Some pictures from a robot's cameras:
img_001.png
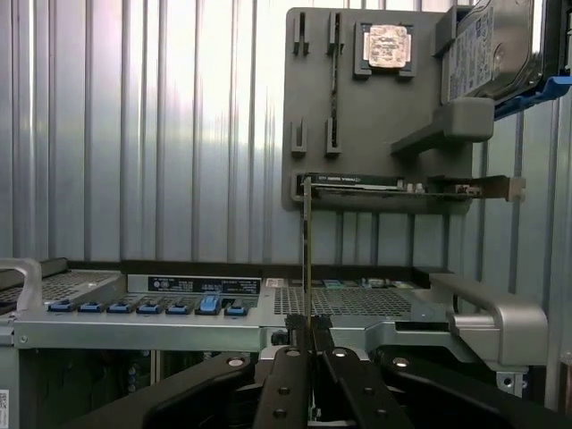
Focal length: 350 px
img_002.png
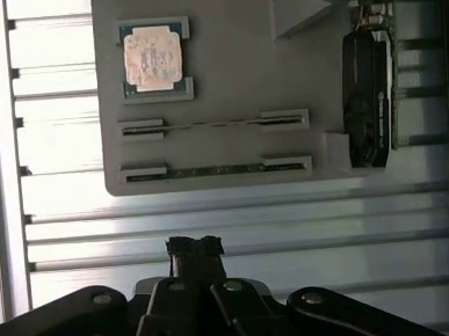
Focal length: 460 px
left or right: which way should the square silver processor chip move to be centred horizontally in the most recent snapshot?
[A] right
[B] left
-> [A] right
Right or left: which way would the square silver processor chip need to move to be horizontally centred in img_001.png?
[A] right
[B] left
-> [B] left
